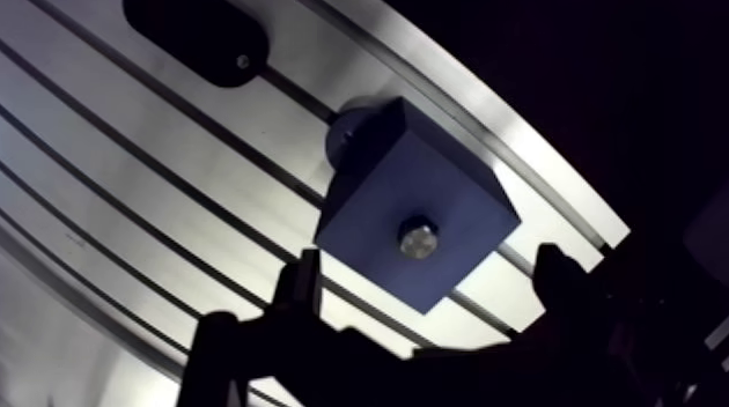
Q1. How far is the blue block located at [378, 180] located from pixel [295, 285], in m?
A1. roughly 0.080 m

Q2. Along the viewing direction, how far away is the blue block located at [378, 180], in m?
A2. roughly 0.203 m

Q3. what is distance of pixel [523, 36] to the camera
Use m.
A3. roughly 1.018 m

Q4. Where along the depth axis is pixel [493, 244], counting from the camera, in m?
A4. roughly 0.215 m

